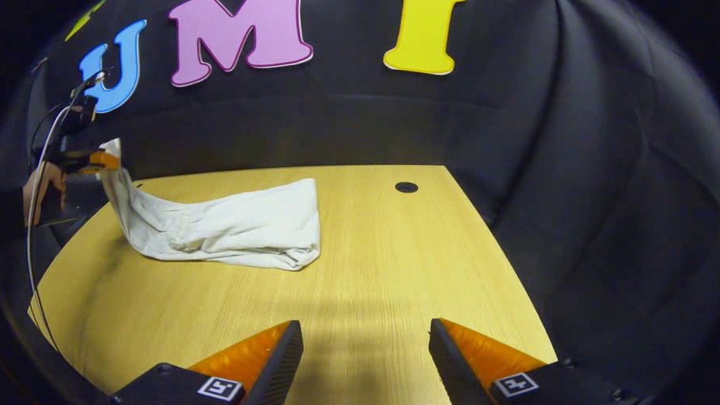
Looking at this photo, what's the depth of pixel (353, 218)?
The depth is 48.0 centimetres.
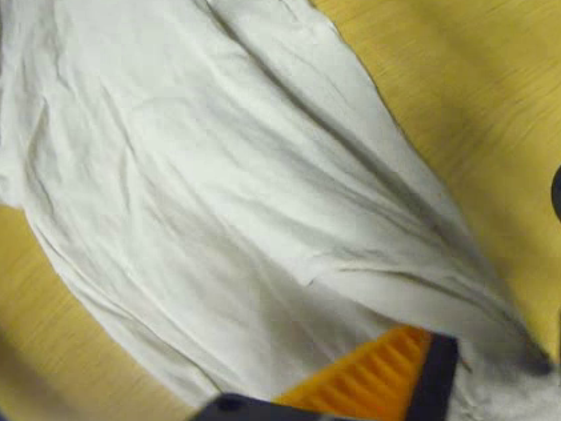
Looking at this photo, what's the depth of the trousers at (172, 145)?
The depth is 20.2 centimetres.
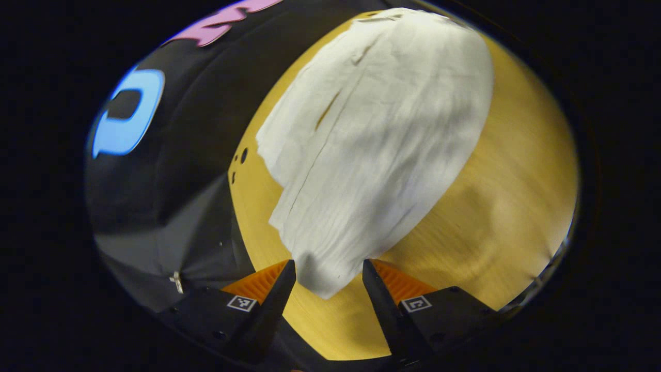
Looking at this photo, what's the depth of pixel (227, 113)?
The depth is 38.0 centimetres.
